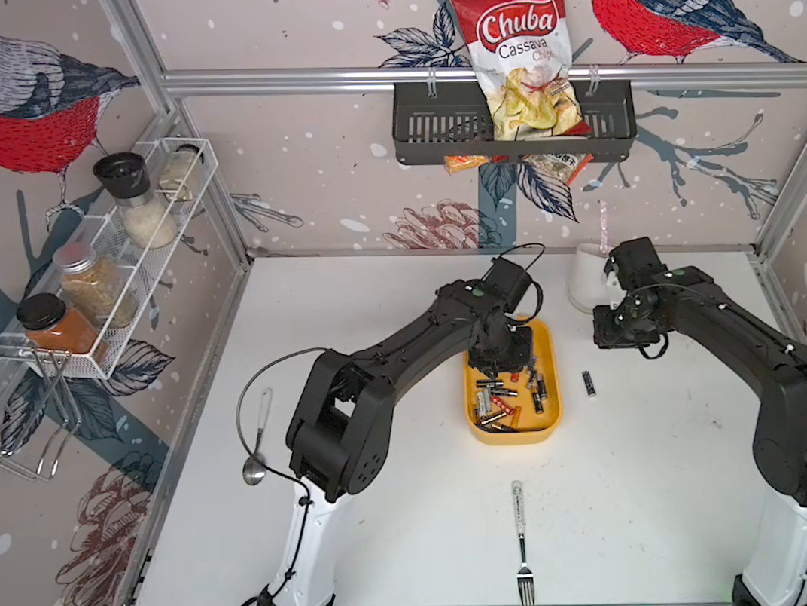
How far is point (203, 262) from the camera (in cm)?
113.5
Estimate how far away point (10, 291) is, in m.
0.681
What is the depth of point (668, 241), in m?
1.270
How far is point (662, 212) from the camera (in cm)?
123.4
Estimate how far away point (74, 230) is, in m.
0.763
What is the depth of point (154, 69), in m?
0.918
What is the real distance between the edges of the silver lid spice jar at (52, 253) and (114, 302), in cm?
8.3
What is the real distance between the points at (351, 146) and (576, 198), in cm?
49.0
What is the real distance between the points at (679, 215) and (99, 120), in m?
1.112
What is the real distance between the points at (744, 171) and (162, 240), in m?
1.106
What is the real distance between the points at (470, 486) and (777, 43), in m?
0.923
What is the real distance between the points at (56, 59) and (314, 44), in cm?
36.4
